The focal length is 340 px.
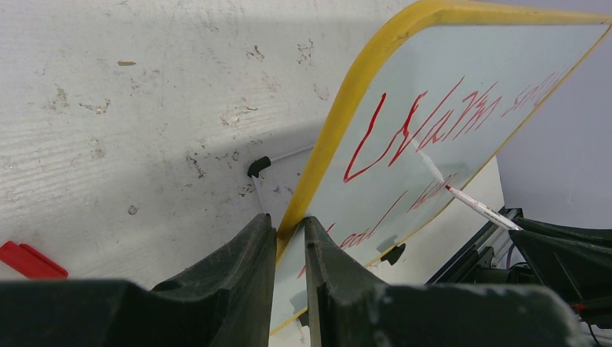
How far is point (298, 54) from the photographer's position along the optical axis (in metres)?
0.367

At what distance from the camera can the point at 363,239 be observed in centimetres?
25.9

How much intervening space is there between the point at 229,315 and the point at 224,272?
22 mm

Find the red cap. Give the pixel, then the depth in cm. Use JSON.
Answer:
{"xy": [30, 260], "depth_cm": 19.7}

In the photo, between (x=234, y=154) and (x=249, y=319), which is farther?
(x=234, y=154)

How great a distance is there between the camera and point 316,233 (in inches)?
4.49

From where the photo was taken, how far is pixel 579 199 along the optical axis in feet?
2.402

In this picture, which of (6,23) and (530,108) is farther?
(530,108)

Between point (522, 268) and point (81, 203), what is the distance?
2.043 ft

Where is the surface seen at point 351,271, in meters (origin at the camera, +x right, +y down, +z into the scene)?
(0.011, 0.024, 0.083)

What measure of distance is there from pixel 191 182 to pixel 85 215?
0.079 m

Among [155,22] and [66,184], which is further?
[155,22]

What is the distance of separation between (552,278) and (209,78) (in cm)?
36.9

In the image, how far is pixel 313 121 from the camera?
373 mm

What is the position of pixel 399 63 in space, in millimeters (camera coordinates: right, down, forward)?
(29, -34, 105)

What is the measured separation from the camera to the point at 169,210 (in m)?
0.260

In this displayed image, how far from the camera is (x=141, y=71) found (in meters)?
0.254

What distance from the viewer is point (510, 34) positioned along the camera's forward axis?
14.7 centimetres
